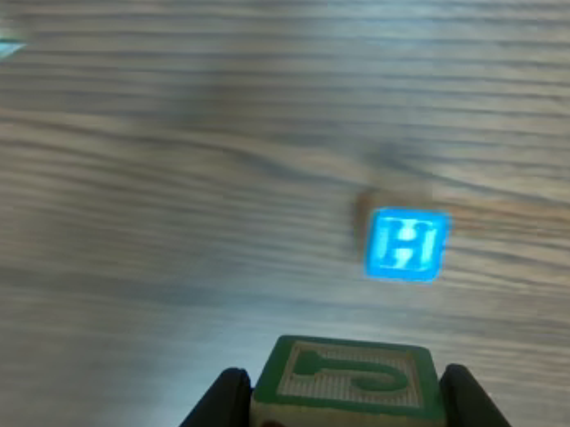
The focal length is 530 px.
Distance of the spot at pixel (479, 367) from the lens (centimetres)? 26.8 centimetres or so.
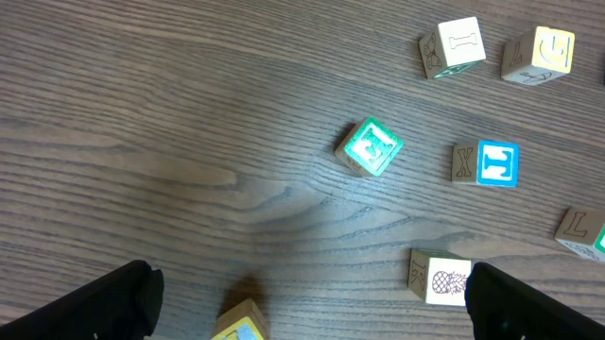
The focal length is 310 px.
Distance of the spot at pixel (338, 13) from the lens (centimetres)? 23.6 centimetres or so.
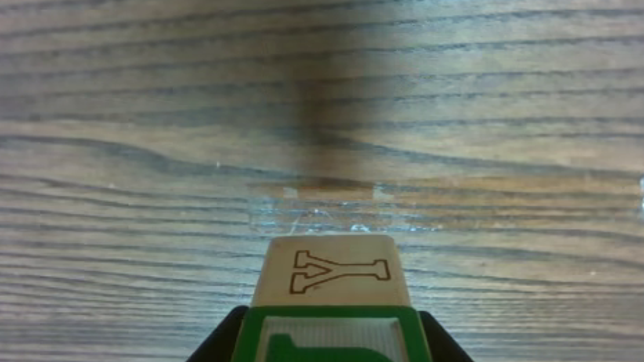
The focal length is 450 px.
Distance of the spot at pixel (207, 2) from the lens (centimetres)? 12.4 centimetres or so.
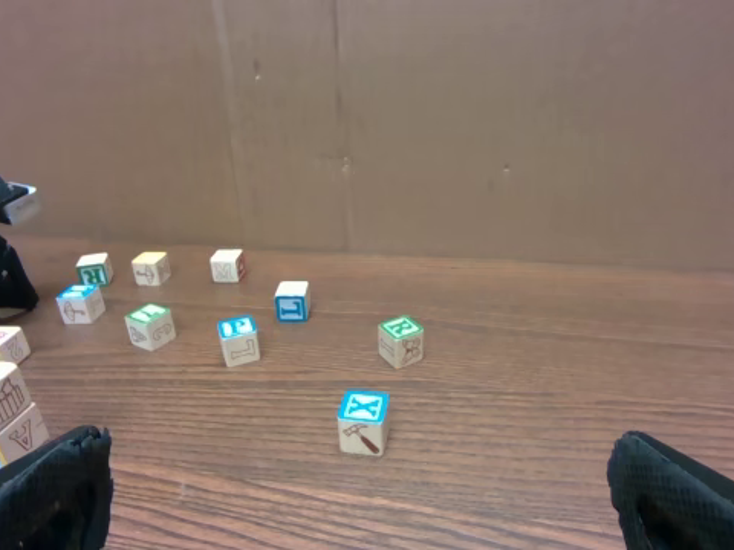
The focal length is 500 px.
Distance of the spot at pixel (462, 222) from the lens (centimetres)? 59.8 centimetres or so.
